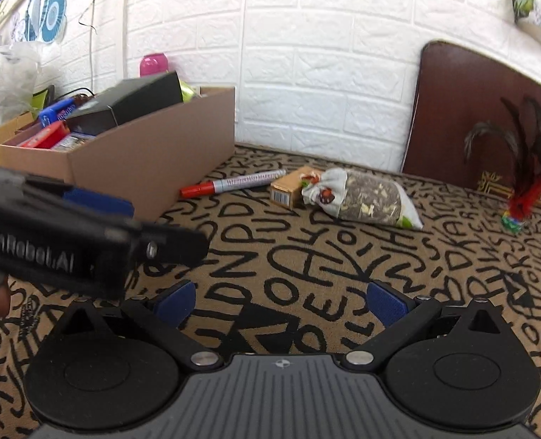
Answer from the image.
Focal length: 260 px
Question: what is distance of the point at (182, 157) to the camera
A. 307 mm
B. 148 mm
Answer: A.

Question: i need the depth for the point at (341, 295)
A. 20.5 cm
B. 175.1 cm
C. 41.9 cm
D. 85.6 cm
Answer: A.

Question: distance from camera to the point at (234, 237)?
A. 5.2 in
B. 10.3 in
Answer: B.

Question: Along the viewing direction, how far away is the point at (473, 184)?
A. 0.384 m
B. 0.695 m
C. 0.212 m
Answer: A.

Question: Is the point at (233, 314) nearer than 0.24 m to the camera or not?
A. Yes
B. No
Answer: A.

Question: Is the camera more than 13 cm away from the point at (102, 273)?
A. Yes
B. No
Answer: B.

